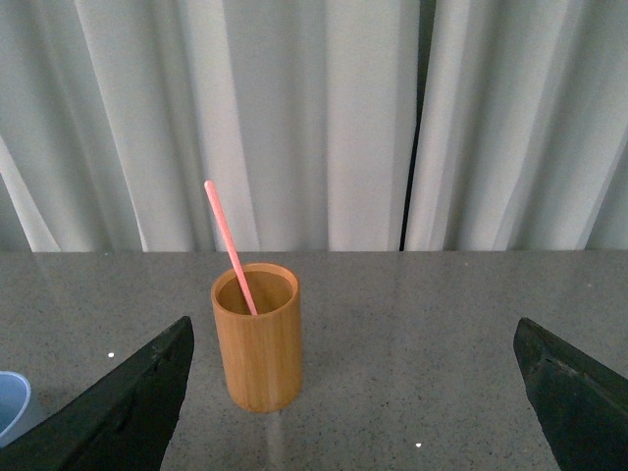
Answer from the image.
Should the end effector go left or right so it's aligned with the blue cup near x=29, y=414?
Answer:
left
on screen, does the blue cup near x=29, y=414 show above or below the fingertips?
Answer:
below
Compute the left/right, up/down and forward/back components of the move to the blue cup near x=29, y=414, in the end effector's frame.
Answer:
0.219 m left; 0.186 m down; 0.107 m forward
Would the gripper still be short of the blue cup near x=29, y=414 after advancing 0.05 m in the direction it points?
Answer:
yes
